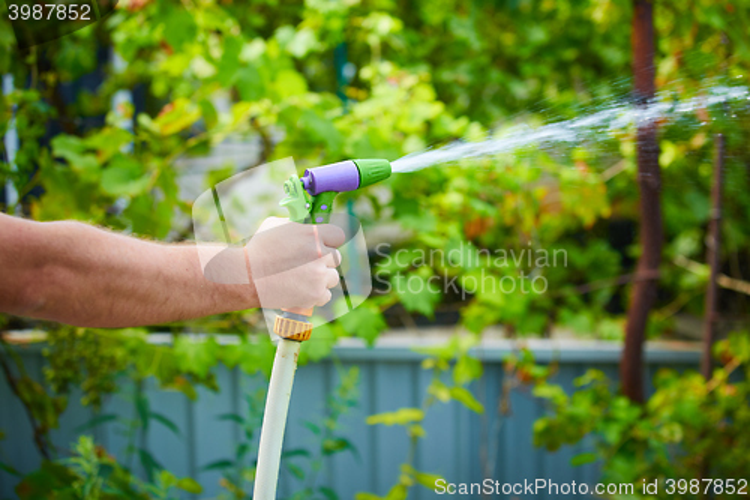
Which is nearer to the camera, would you say: the spray nozzle at pixel (x=329, y=186) or the green leaf at pixel (x=396, y=416)? Answer in a sentence.
It's the spray nozzle.
